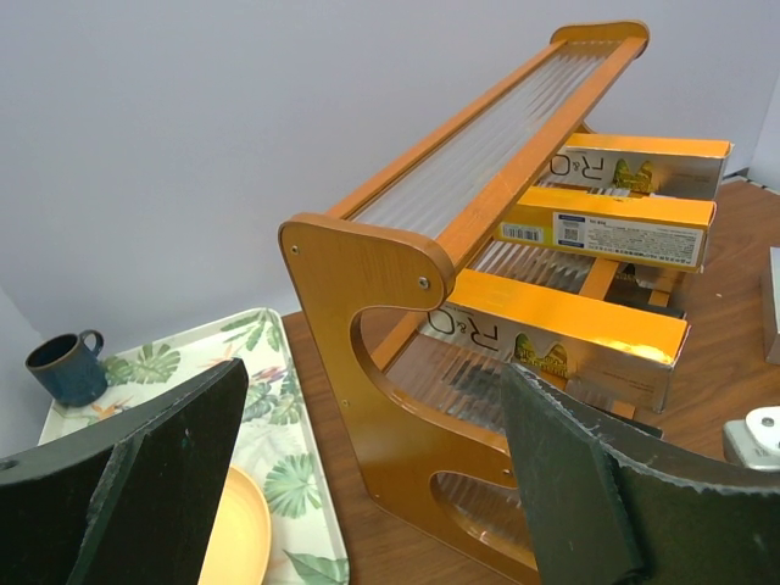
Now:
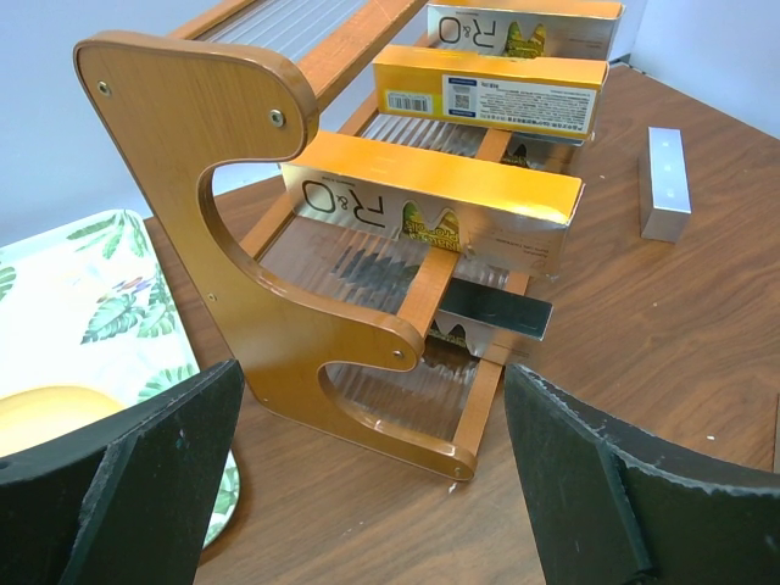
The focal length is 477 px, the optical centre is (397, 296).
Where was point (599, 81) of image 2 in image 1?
[705, 221]
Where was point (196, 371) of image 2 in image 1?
[317, 460]
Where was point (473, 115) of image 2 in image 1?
[581, 245]
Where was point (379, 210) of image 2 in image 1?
[494, 336]
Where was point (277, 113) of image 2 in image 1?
[424, 280]
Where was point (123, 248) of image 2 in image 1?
[263, 341]
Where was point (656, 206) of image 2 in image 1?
[779, 331]
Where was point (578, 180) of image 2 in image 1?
[683, 322]
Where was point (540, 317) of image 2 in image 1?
hidden
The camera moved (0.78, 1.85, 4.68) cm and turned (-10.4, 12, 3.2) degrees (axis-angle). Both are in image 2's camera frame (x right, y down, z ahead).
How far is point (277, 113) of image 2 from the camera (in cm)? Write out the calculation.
Match in image 1: (424, 280)
Lens distortion: small
Corrected for the turn = (424, 280) rotated by (10.4, -12, -3.2) degrees = (319, 192)
Shift in y = 192 - 113 = 79 px
Pixels from centre = 192 - 296 = -104 px
Depth = (focal length × move down - pixels from centre × move ahead) / shift = (477 × 1.85 - (-104) × 4.68) / 79 = (882.45 - (-486.72)) / 79 = 1369.17 / 79 = 17.3 cm
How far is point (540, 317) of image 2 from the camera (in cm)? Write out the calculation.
Match in image 1: hidden, so can't triangulate
Depth ≈ 37.5 cm
